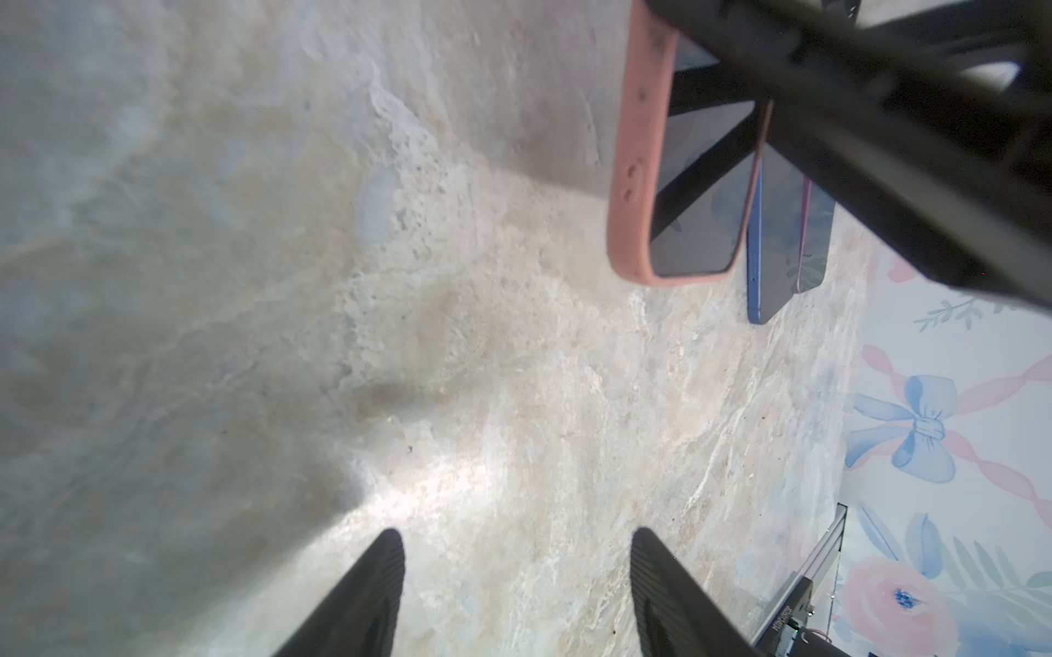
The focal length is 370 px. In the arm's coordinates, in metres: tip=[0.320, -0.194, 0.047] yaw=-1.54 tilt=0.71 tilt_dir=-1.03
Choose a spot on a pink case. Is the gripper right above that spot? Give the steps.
Pink case: at (628, 170)
Spot straight below the gripper: (446, 485)
Error right in the image ≈ 0.022 m
Error up in the image ≈ 0.087 m
Image right, in the arm's axes = (cos(yaw), sin(yaw)) = (cos(-1.54), sin(-1.54)) = (0.031, -1.000)
Image up, in the arm's axes = (-sin(yaw), cos(yaw)) = (1.000, 0.031)
Move = error right × image right + error up × image up = 0.022 × (0.031, -1.000) + 0.087 × (1.000, 0.031) = (0.088, -0.019) m
Goal = tip + move = (0.320, -0.194) + (0.088, -0.019) = (0.408, -0.213) m
Distance to move = √(0.088² + (-0.019)²) = 0.090 m
Lined up (within 0.02 m)? 0.090 ≥ 0.02, so no
